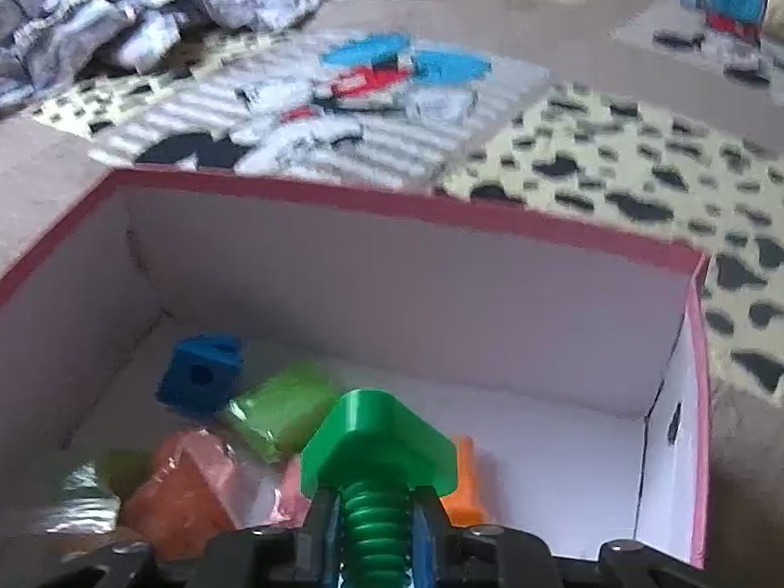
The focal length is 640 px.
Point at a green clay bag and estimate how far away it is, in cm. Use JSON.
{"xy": [283, 408], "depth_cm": 28.0}
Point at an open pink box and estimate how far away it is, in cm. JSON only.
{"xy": [394, 207], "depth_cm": 25.0}
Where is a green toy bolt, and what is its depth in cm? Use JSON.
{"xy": [374, 463], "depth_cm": 12.5}
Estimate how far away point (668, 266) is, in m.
0.22
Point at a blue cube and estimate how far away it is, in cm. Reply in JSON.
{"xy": [200, 371], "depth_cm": 29.6}
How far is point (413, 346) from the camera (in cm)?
30.0
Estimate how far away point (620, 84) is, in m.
0.54
